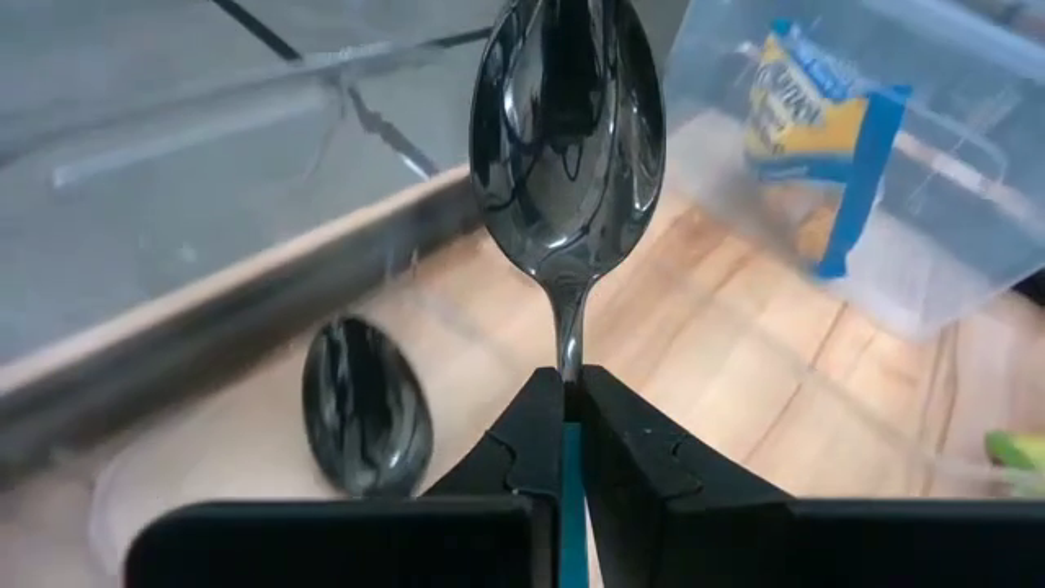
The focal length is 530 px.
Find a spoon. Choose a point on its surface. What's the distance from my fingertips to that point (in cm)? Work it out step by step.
Where the fingertips would meet: pixel (574, 391), depth ≈ 11.0 cm
Spoon: pixel (567, 100), depth ≈ 9.9 cm
Forward = object depth - fingertip depth = 9.9 - 11.0 = -1.1 cm
Right of the fingertips ≈ -0.2 cm
Down from the fingertips ≈ -5.6 cm
Total distance = sqrt(forward^2 + right^2 + down^2) = sqrt((-1.1)^2 + (-0.2)^2 + (-5.6)^2) = 5.7 cm
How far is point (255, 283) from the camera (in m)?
0.195
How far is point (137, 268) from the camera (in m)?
0.216
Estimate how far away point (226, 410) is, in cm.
18.3
